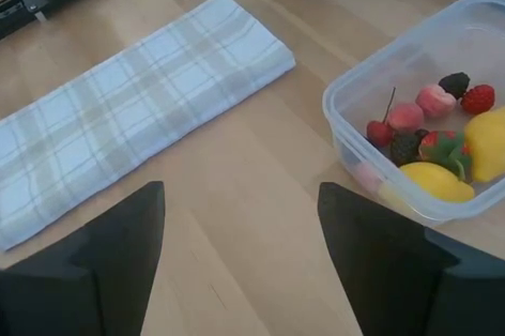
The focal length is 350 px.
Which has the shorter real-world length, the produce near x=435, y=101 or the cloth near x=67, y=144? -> The produce
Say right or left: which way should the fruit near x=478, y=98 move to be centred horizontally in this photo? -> Left
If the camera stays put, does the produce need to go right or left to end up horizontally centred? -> Left
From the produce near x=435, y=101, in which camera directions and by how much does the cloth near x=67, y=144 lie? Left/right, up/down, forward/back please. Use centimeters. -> Left by 35.4 centimeters, then down by 3.9 centimeters, then forward by 7.5 centimeters
